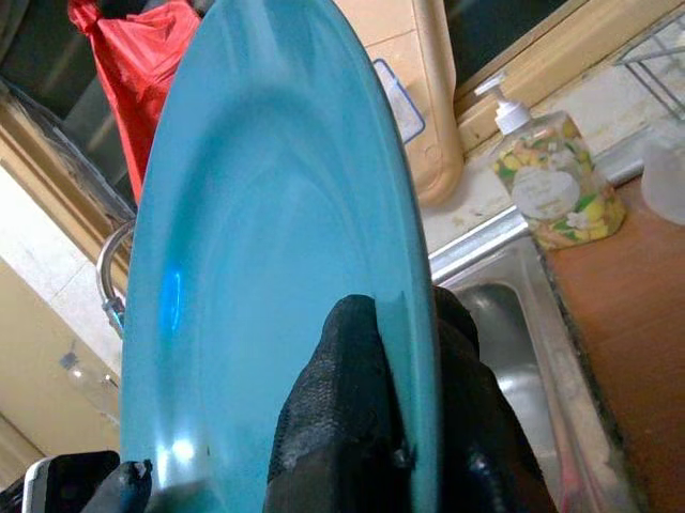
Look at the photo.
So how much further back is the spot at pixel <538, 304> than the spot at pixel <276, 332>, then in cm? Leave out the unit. 22.8
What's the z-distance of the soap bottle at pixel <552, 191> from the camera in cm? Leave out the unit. 39.6
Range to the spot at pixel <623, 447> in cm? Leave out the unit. 22.8
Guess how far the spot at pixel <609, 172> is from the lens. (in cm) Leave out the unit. 44.9
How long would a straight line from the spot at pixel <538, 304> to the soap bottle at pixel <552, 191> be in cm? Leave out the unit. 10.5
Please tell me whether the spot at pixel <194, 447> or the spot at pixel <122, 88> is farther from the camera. spot at pixel <122, 88>
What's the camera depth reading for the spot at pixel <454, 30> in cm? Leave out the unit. 53.5
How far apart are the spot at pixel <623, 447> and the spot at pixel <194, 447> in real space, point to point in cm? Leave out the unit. 21.9
